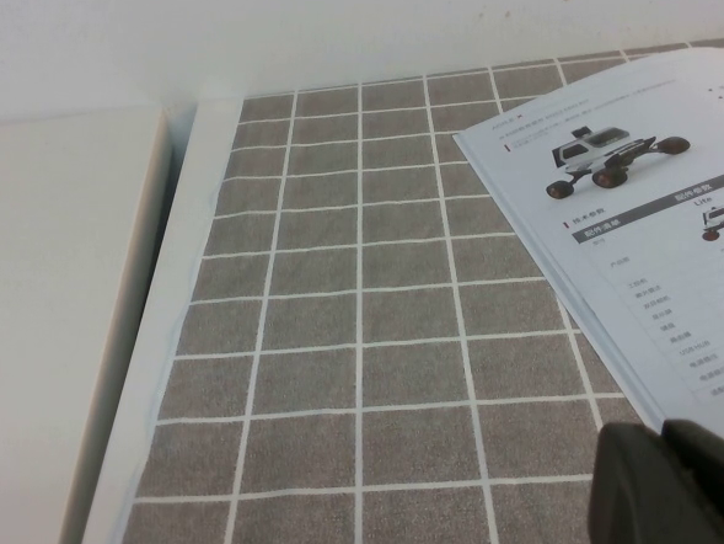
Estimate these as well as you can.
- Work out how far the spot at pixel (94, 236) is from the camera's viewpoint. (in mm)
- Depth: 476mm.
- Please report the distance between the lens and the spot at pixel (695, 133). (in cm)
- Approximately 46.9cm.
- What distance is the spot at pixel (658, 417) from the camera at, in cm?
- Depth: 31.0cm.
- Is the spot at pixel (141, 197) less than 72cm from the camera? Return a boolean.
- true
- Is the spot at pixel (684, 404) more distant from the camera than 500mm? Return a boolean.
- false
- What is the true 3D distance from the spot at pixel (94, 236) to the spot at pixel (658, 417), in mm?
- I'd say 348mm.
